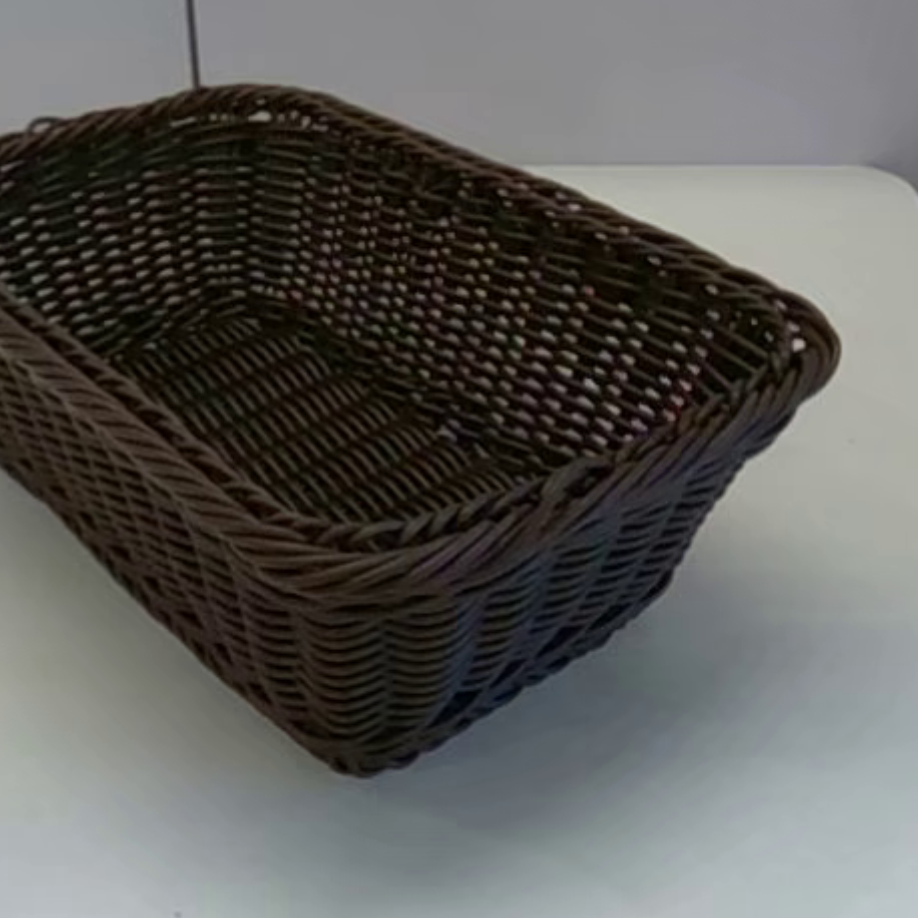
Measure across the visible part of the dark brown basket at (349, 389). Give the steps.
Actual size ≈ 19.4 cm
Edge pixels: (109, 571), (463, 148)
Size in pixels = √((463 - 109)² + (571 - 148)²) = 552 px
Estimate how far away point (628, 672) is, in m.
0.40
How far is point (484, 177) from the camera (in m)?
0.45
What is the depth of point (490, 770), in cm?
36.7
